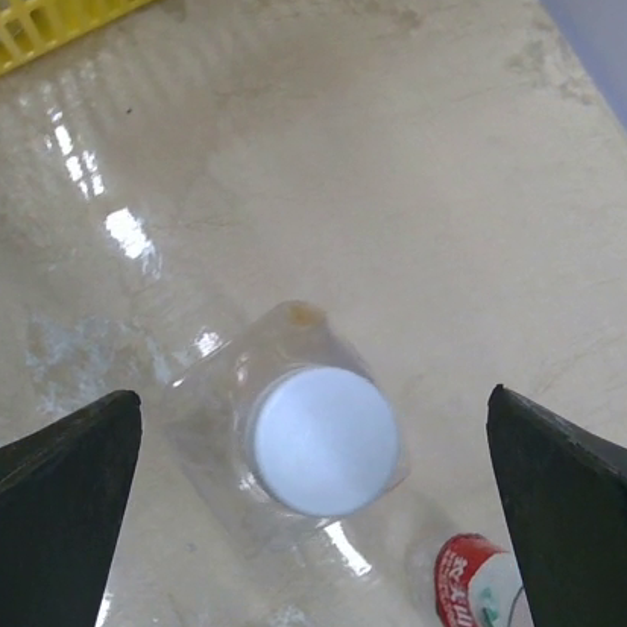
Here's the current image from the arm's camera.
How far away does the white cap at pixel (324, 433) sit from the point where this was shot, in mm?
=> 153 mm or so.
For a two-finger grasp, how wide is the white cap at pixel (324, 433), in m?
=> It's about 0.038 m across.
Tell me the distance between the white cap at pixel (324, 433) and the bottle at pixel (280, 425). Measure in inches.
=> Estimated: 0.5 in.
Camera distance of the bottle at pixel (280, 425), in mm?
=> Estimated at 151 mm.
